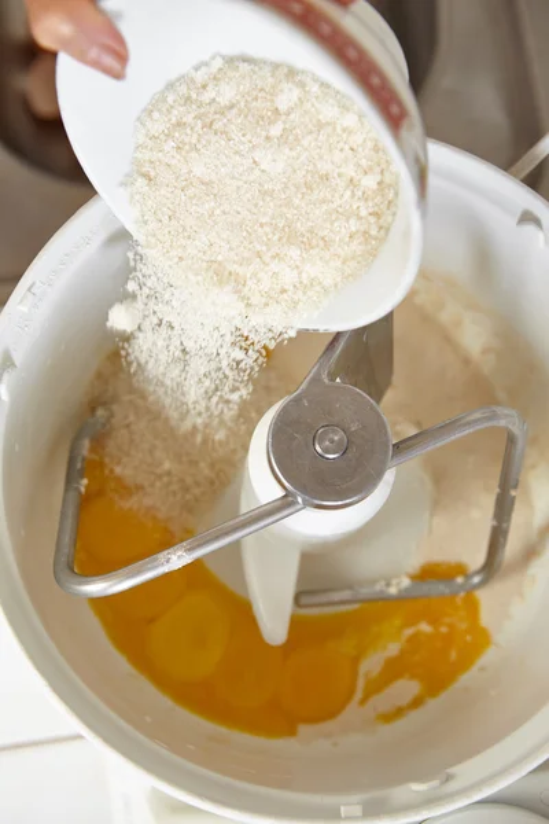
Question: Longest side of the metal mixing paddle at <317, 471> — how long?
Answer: 190 millimetres

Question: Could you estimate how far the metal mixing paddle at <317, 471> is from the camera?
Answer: 471 millimetres

